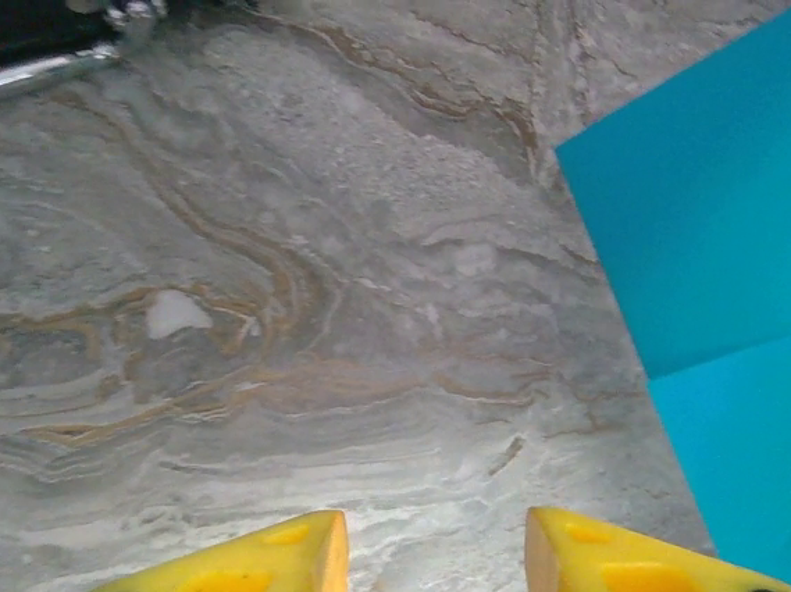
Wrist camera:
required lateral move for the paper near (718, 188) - right
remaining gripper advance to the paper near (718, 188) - 122 millimetres
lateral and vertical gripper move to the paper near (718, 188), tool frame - right by 98 millimetres / up by 37 millimetres
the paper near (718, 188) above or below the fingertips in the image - above
